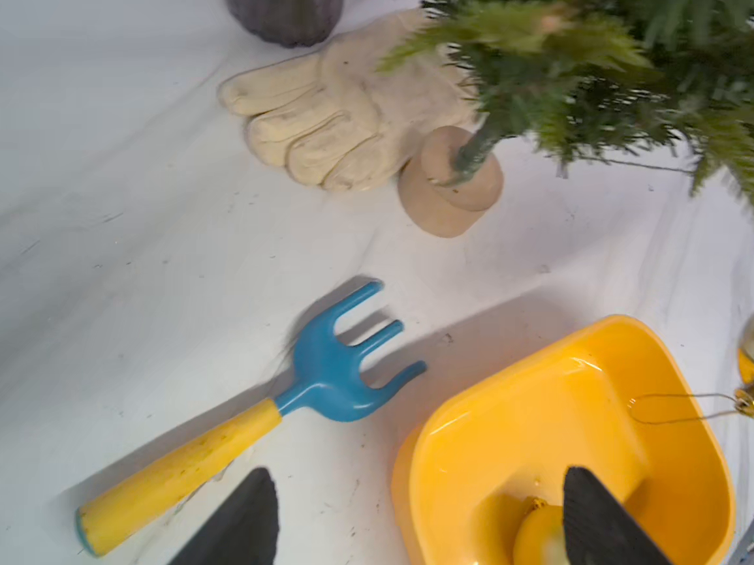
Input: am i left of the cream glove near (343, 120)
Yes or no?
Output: No
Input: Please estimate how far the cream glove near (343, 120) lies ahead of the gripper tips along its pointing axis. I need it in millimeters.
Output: 318
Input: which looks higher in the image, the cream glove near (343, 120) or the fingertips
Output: The cream glove near (343, 120)
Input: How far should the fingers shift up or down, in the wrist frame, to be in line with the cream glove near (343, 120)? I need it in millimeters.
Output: up: 6
